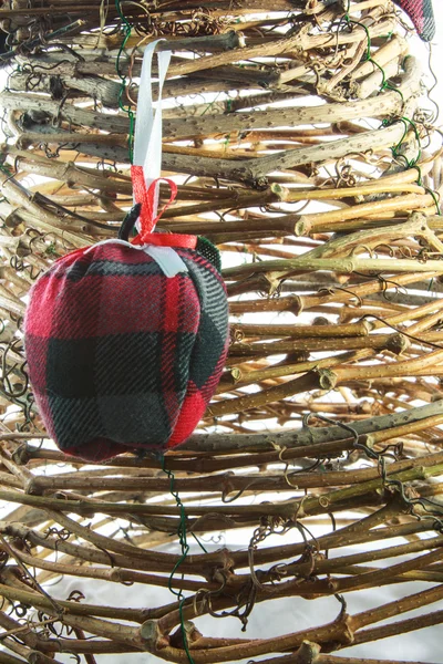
the fabric apple ornament at column 127, row 325 span across ... 0.074m
the fabric apple ornament at column 127, row 325 longest dimension ... 0.151m
the fabric apple ornament at column 127, row 325 camera distance ... 0.460m
